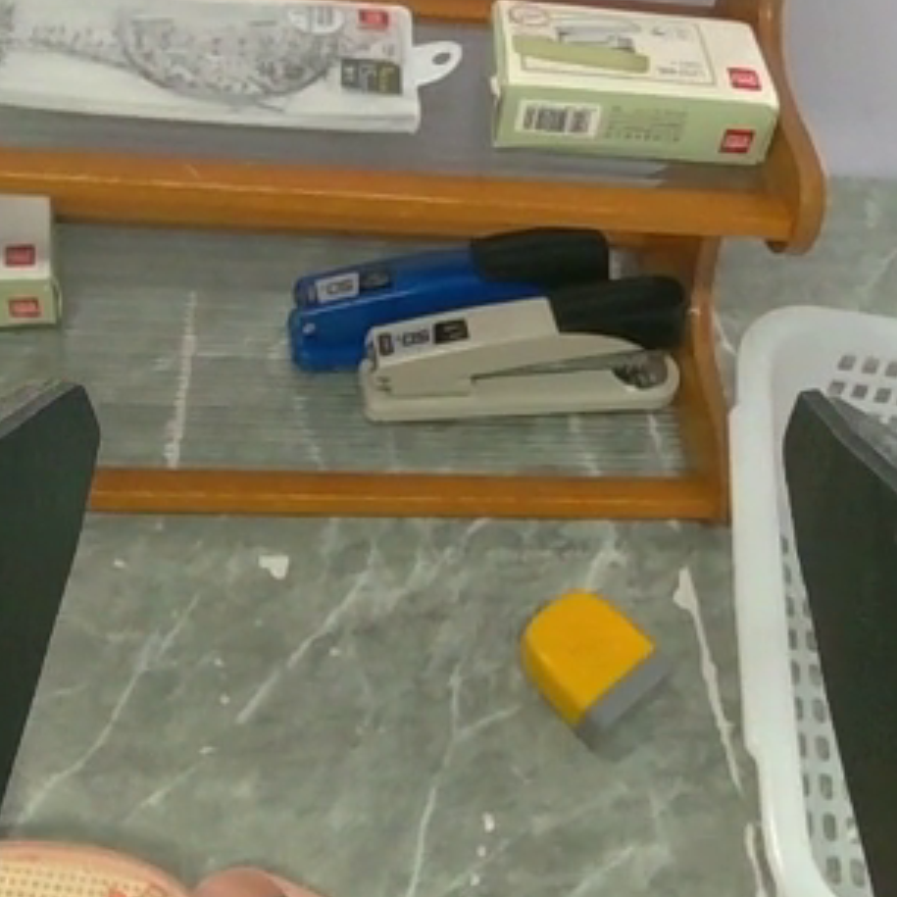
- Does the small yellow block at (589, 657) come before or after the image centre in a left-to-right scan? Answer in JSON.
- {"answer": "after"}
- If something struck the small yellow block at (589, 657) on its right as seen in the photo, would the small yellow block at (589, 657) move toward the middle or the edge of the frame? Answer in JSON.
- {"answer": "the middle"}
